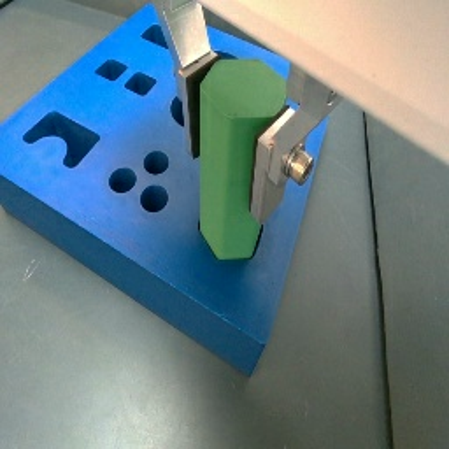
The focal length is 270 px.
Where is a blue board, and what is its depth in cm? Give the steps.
Pixel: (97, 162)
Opposite edges: (54, 80), (272, 323)
Apparent size = sqrt((272 - 54)^2 + (323 - 80)^2) = 326 px
True size ≈ 23.1 cm
Distance from the camera = focal length * true size / apparent size = 270 * 23.1 / 326 = 19.1 cm
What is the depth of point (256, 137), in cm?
11.7
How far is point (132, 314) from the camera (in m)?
0.20
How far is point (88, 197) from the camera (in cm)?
18.0
